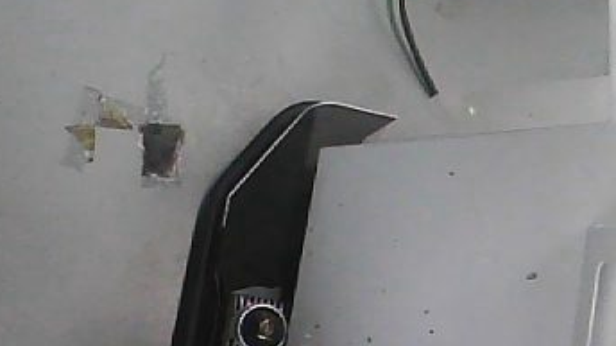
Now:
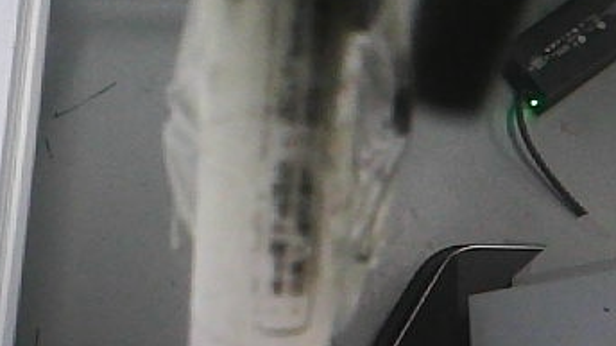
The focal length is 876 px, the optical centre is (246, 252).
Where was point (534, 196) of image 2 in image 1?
[397, 69]
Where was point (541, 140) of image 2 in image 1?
[415, 16]
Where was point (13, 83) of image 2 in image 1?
out of view
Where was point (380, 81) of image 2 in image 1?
moved
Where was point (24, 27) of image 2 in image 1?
out of view
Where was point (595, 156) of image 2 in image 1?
[460, 44]
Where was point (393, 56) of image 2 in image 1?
moved
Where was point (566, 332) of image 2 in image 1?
[409, 191]
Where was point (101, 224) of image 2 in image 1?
out of view
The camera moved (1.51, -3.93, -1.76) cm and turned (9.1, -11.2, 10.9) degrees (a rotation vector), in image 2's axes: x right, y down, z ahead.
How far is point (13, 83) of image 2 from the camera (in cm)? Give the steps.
Match in image 1: out of view, so can't triangulate
Estimated depth ~ 41.3 cm
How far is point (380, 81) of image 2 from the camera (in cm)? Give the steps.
Match in image 1: it moved, so can't triangulate
Estimated depth ~ 8.7 cm
